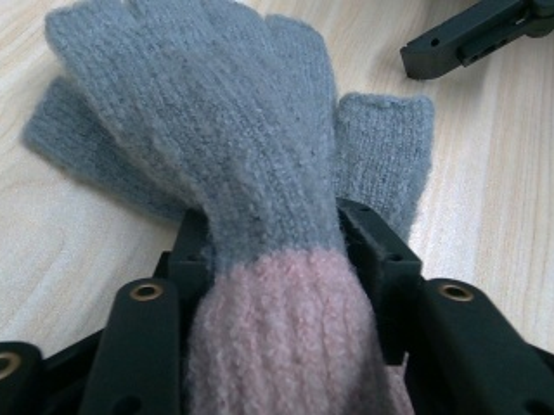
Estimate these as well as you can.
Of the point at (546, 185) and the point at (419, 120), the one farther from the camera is the point at (546, 185).
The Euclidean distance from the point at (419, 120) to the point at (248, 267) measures 8.3 centimetres.
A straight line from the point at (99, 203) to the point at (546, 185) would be 17.4 centimetres long.
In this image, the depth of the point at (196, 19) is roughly 10.5 centimetres.
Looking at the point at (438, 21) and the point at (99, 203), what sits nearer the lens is the point at (99, 203).
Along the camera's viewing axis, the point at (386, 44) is 17.5 centimetres out.
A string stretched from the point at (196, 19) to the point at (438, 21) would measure 14.0 centimetres.
